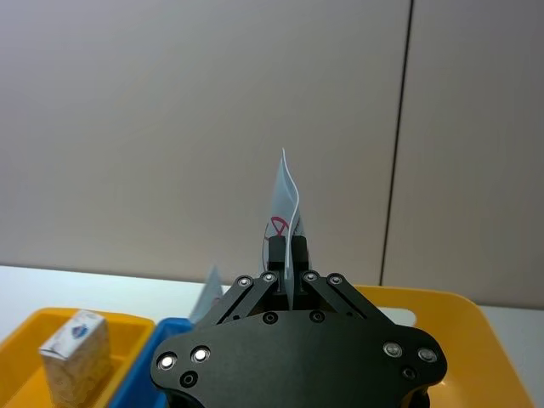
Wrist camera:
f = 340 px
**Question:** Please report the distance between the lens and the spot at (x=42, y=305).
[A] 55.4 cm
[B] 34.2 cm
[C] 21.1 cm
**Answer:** [A] 55.4 cm

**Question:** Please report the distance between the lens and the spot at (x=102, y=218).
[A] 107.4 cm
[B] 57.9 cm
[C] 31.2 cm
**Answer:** [B] 57.9 cm

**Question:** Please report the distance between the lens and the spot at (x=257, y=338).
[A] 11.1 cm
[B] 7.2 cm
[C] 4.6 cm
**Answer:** [A] 11.1 cm

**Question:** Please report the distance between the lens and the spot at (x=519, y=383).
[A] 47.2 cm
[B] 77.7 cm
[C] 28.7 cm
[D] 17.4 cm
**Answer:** [C] 28.7 cm

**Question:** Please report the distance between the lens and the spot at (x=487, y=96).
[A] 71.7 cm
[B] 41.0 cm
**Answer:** [B] 41.0 cm

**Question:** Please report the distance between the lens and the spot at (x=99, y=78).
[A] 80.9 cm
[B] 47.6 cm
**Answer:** [B] 47.6 cm

